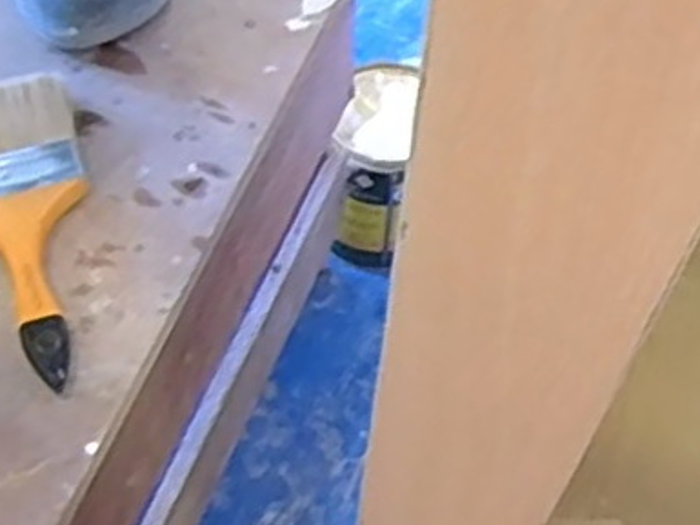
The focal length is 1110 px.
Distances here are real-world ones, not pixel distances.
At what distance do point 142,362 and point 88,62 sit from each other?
0.247 m

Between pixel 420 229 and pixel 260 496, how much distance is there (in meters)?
1.028

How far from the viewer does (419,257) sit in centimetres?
30.5

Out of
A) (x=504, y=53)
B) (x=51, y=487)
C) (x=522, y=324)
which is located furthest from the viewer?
(x=51, y=487)

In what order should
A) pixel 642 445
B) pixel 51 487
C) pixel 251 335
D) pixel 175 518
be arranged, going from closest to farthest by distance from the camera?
pixel 51 487 → pixel 175 518 → pixel 251 335 → pixel 642 445

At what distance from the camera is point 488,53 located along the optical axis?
9.15 inches

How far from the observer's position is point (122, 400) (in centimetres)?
64.9

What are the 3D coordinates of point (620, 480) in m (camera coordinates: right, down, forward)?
(0.311, 0.251, 1.302)

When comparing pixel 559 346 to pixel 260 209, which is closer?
pixel 559 346

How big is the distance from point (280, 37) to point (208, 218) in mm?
169

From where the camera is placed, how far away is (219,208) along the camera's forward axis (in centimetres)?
72.6

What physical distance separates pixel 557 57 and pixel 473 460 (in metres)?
0.197

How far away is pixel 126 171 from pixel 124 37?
4.83 inches

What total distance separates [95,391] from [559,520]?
76.4 cm

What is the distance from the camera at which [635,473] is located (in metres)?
1.306

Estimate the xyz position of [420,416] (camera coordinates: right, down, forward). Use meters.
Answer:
(0.024, 0.053, 0.383)

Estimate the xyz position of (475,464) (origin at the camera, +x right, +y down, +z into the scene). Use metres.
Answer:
(0.043, 0.070, 0.390)

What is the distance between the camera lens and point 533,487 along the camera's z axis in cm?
38.3

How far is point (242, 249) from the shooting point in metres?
0.931

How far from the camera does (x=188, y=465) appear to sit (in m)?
1.016

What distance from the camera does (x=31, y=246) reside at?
674mm

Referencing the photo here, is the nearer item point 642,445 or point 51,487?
point 51,487

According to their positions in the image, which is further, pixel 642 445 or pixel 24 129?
pixel 642 445
